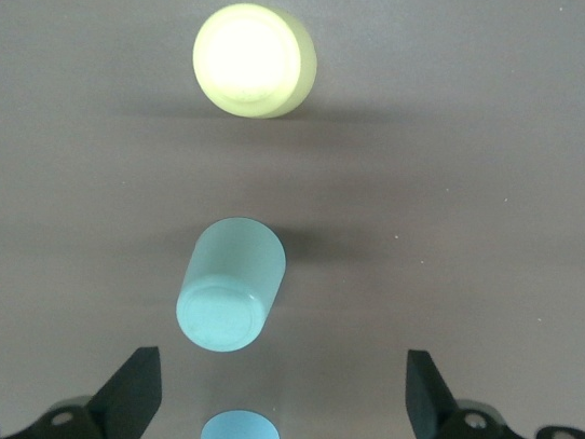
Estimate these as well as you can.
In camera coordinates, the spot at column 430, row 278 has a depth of 13.7 in.
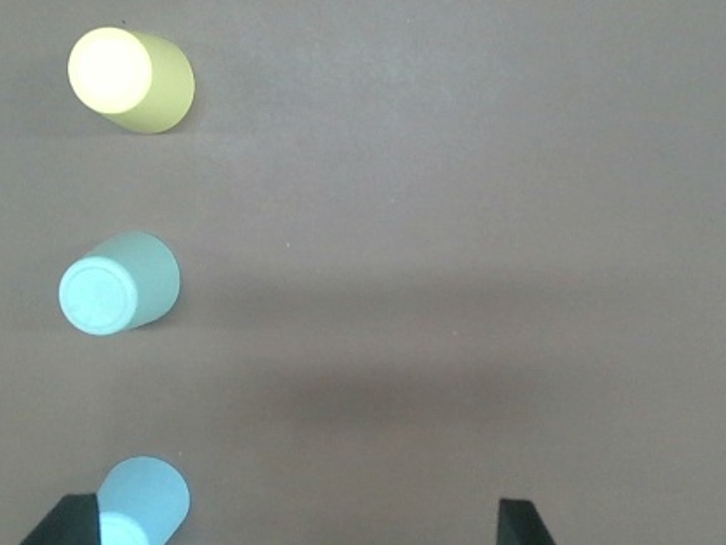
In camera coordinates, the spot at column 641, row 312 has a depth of 21.9 in.
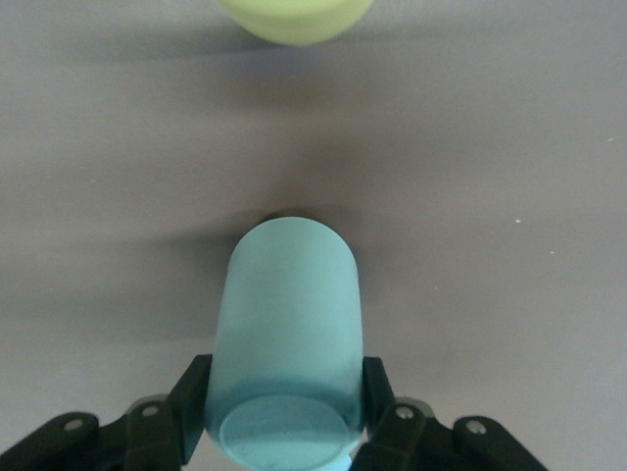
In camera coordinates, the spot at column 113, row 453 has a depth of 4.1 in.
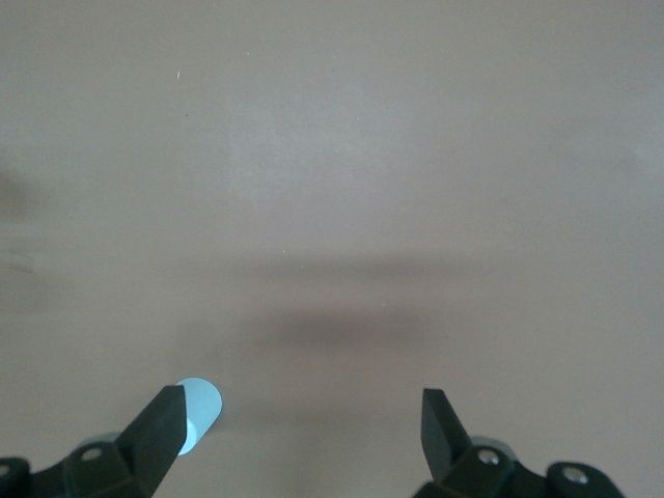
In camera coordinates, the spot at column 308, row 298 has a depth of 21.8 in.
